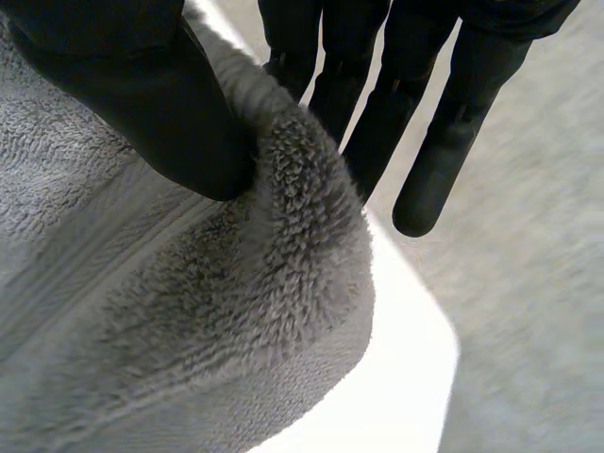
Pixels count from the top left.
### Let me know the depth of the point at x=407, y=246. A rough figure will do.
The distance between the camera and the point at x=407, y=246 comes out to 65 cm.

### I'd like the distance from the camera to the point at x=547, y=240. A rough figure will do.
The point at x=547, y=240 lies at roughly 55 cm from the camera.

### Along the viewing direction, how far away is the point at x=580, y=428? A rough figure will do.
The depth at the point at x=580, y=428 is 61 cm.

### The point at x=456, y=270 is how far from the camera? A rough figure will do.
The distance from the camera to the point at x=456, y=270 is 62 cm.

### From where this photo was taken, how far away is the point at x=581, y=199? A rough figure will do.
From the lens, the point at x=581, y=199 is about 52 cm away.

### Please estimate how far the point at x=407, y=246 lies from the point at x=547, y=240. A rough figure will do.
The segment joining the point at x=407, y=246 and the point at x=547, y=240 has a length of 21 cm.

